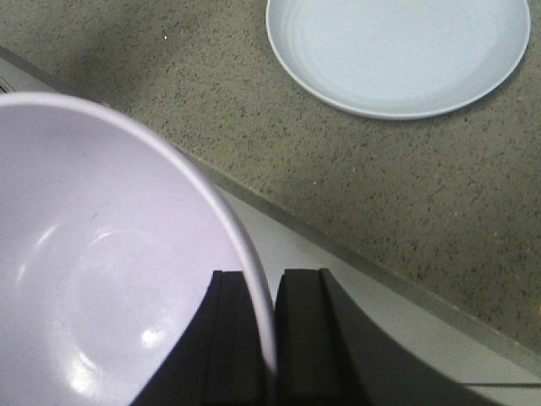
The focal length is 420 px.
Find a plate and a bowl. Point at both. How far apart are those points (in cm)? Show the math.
Plate: at (397, 46), depth ≈ 39.2 cm
Bowl: at (94, 271), depth ≈ 15.4 cm
Offset across the image ≈ 24.5 cm
Depth offset = 39.2 − 15.4 = 23.8 cm
Straight-line distance = √(offset across the image² + depth offset²) = √(24.5² + 23.8²) = 34.2 cm
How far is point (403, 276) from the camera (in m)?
0.308
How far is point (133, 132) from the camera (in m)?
0.097
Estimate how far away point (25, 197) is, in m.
0.140
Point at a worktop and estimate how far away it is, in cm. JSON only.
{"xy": [406, 187], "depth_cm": 33.6}
